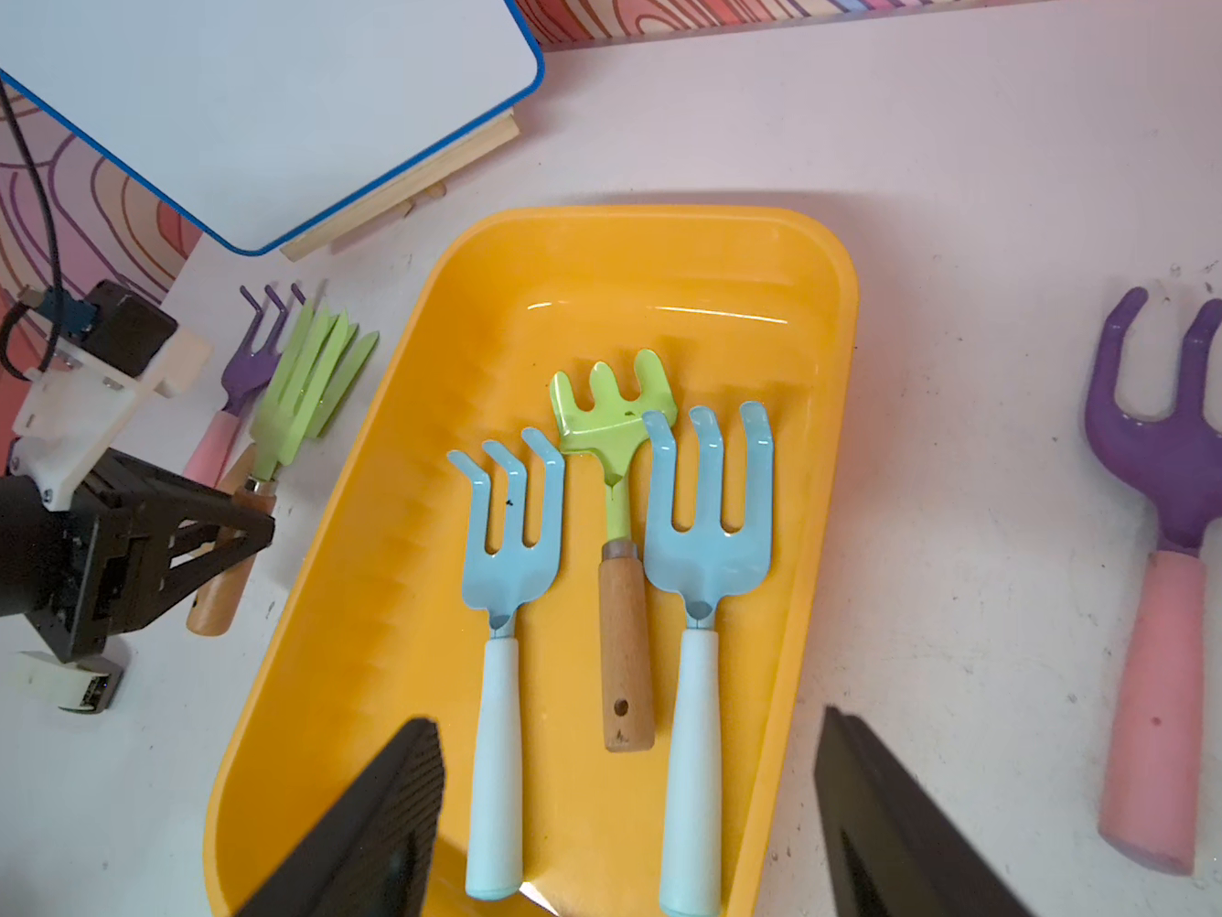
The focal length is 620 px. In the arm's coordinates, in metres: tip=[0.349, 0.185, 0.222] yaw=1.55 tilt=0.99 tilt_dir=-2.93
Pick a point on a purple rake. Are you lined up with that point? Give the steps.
Purple rake: at (1186, 442)
Going straight down, the gripper lands at: (779, 752)
Error right in the picture ≈ 0.175 m
Error up in the picture ≈ 0.110 m
Picture right, in the arm's axes = (cos(yaw), sin(yaw)) = (cos(1.55), sin(1.55)) = (0.021, 1.000)
Picture up, in the arm's axes = (-sin(yaw), cos(yaw)) = (-1.000, 0.021)
Move = error right × picture right + error up × picture up = 0.175 × (0.021, 1.000) + 0.110 × (-1.000, 0.021) = (-0.106, 0.177) m
Goal = tip + move = (0.349, 0.185) + (-0.106, 0.177) = (0.243, 0.362) m
Distance to move = √((-0.106)² + 0.177²) = 0.206 m
Lined up (within 0.02 m)? 0.206 ≥ 0.02, so no
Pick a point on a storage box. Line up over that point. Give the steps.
Storage box: at (645, 261)
Going straight down, the gripper lands at: (779, 752)
Error right in the picture ≈ -0.060 m
Error up in the picture ≈ 0.242 m
Picture right, in the arm's axes = (cos(yaw), sin(yaw)) = (cos(1.55), sin(1.55)) = (0.021, 1.000)
Picture up, in the arm's axes = (-sin(yaw), cos(yaw)) = (-1.000, 0.021)
Move = error right × picture right + error up × picture up = -0.060 × (0.021, 1.000) + 0.242 × (-1.000, 0.021) = (-0.243, -0.055) m
Goal = tip + move = (0.349, 0.185) + (-0.243, -0.055) = (0.106, 0.130) m
Distance to move = √((-0.243)² + (-0.055)²) = 0.249 m
Lined up before the move (within 0.02 m)? 0.249 ≥ 0.02, so no
